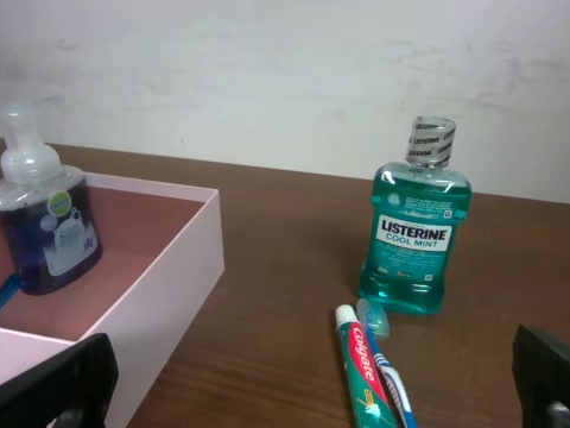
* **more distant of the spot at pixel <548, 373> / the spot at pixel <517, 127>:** the spot at pixel <517, 127>
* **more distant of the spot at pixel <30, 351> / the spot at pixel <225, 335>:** the spot at pixel <225, 335>
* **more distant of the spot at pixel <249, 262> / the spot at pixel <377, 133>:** the spot at pixel <377, 133>
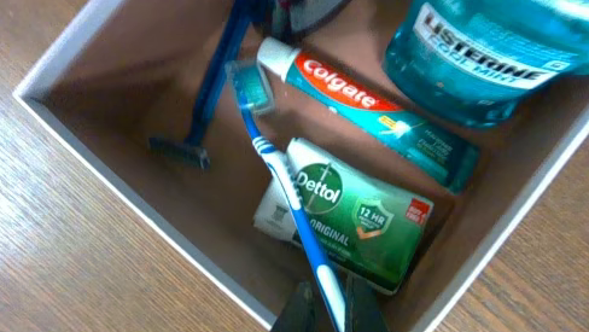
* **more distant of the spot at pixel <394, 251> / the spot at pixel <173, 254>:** the spot at pixel <173, 254>
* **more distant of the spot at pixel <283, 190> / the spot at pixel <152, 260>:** the spot at pixel <152, 260>
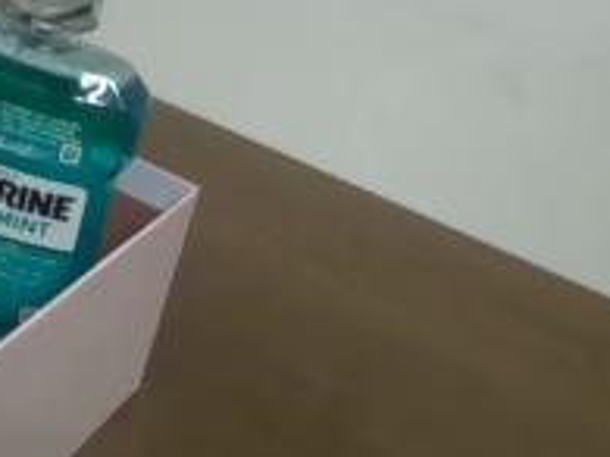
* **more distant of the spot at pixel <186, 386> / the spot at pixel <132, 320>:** the spot at pixel <186, 386>
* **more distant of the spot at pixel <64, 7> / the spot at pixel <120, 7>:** the spot at pixel <120, 7>
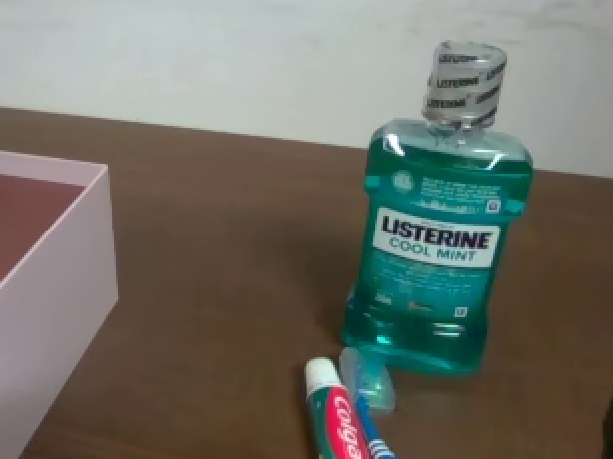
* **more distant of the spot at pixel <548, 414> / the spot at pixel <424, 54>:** the spot at pixel <424, 54>
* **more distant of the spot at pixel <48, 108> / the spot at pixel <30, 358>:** the spot at pixel <48, 108>
